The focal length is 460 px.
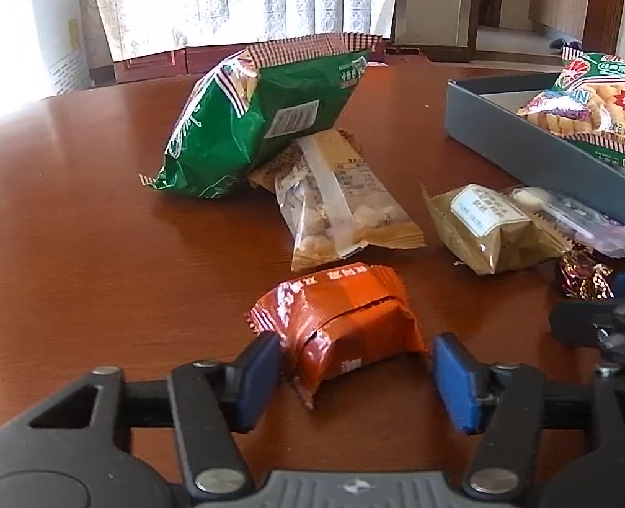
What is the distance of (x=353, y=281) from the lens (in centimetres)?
16.5

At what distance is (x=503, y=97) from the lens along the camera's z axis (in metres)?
0.33

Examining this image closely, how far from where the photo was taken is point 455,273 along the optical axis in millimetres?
208

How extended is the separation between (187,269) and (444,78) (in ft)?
1.16

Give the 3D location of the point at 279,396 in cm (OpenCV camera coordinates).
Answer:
(-1.2, 5.1, 16.0)

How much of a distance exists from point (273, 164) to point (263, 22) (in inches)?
66.99

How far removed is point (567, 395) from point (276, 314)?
10.7 cm

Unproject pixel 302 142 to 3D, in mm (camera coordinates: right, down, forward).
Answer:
(-6, -55, 225)

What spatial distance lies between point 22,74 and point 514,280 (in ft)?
6.35

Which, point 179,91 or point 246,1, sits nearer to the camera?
point 179,91

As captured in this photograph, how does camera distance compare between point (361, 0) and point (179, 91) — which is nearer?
point (179, 91)

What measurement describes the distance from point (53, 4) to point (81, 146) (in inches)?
69.08

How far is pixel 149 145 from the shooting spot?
334mm

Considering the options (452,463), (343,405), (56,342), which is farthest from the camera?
(56,342)

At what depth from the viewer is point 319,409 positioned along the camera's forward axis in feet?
0.51

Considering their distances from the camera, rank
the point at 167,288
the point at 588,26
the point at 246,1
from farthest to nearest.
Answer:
the point at 588,26 → the point at 246,1 → the point at 167,288

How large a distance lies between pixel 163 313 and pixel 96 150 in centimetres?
20.9

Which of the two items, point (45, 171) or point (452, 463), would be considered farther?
point (45, 171)

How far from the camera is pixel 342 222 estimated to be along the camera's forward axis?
0.21 m

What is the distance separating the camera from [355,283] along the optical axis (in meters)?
0.16

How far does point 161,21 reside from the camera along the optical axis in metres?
1.64

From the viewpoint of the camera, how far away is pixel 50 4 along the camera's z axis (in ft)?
4.85

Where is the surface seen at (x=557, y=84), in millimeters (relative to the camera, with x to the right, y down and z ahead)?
(184, -129, 299)
